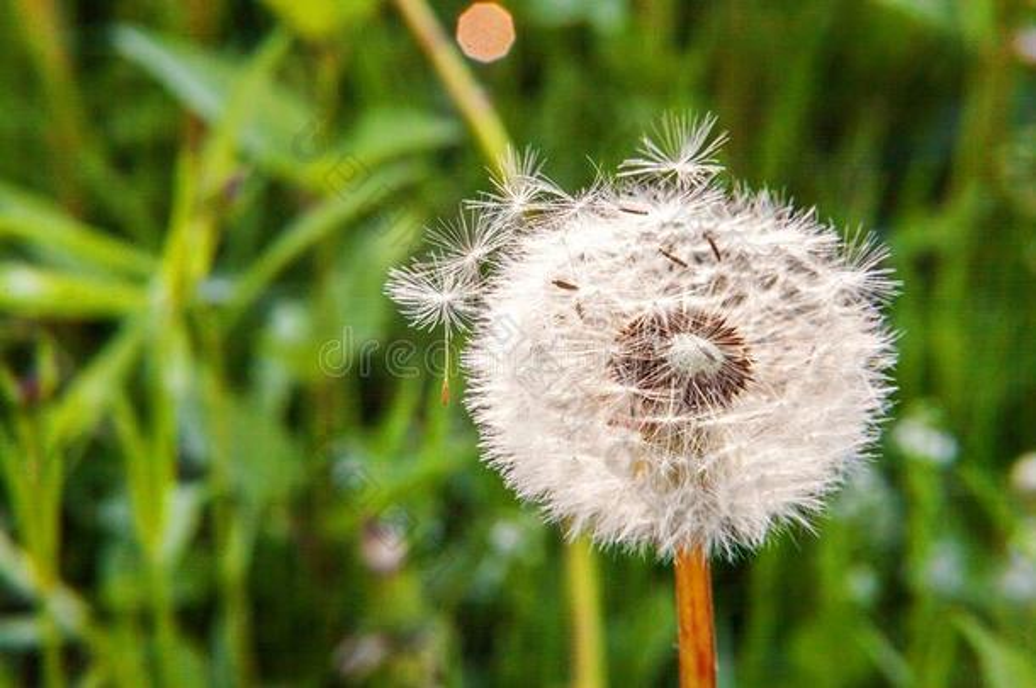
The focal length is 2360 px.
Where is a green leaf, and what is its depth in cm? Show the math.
Pixel: (281, 116)
Edges: (114, 41), (444, 143)
Apparent size = √((444 − 114)² + (143 − 41)²) = 345 px
Actual size ≈ 5.7 cm
Distance = focal length × actual size ÷ apparent size = 2360 × 5.7 ÷ 345 = 39.0 cm
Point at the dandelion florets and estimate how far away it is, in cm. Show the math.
Pixel: (664, 350)
Edges: (393, 276), (882, 415)
Apparent size = √((882 − 393)² + (415 − 276)²) = 508 px
Actual size ≈ 5.1 cm
Distance = focal length × actual size ÷ apparent size = 2360 × 5.1 ÷ 508 = 23.7 cm
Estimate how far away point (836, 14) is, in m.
0.466
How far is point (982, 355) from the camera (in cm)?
39.1
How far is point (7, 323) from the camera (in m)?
0.426
